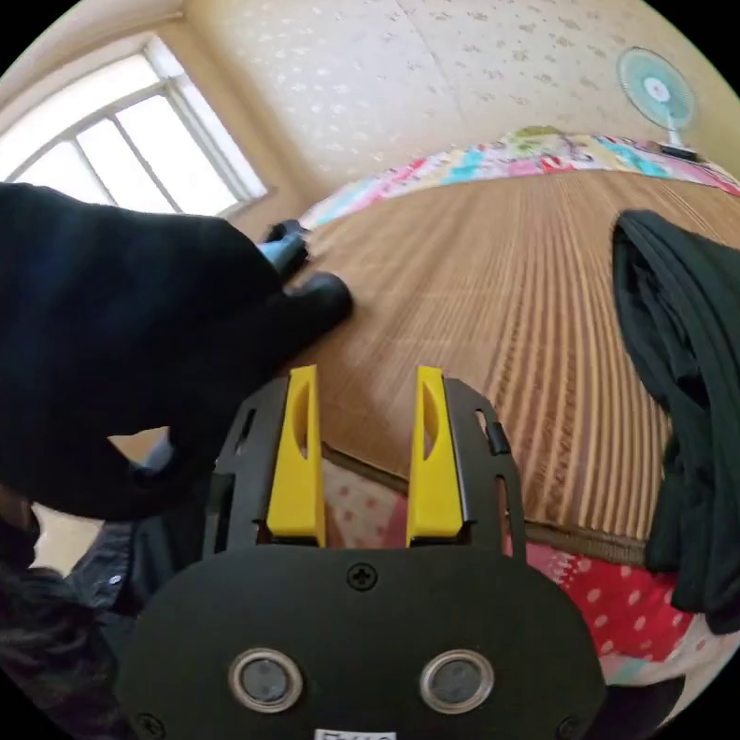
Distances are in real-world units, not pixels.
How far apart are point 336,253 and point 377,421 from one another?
21.50 inches

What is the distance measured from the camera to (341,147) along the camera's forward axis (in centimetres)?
149.8

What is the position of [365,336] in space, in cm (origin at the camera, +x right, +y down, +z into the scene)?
(-0.6, -4.3, 34.1)

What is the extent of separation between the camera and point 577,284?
23.8 centimetres

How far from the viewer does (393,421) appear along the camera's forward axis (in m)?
0.23

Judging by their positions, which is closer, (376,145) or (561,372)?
(561,372)

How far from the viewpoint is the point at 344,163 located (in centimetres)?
159.7

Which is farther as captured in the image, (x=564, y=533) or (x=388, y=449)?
(x=388, y=449)

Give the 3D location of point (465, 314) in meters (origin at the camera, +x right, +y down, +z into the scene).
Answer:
(0.111, -0.064, 0.288)

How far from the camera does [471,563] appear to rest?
0.04m

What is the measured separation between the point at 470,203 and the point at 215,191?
6.869 feet

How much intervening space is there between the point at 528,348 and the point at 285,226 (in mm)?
1192

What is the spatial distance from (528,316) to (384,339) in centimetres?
16.9

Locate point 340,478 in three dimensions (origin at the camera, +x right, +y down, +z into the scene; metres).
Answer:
(-0.026, 0.097, 0.220)

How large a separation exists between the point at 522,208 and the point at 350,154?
1715mm

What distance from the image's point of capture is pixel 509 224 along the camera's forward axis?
39.3 centimetres

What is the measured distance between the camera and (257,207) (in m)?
1.65

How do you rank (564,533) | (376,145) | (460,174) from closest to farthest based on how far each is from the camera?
(564,533)
(460,174)
(376,145)

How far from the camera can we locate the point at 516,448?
169 mm

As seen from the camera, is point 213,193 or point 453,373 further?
point 213,193

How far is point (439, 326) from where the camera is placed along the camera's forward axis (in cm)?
29.4

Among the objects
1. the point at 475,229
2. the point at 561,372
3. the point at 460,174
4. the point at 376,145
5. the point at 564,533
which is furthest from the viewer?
the point at 376,145

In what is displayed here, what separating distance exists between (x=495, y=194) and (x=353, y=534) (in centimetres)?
73.4
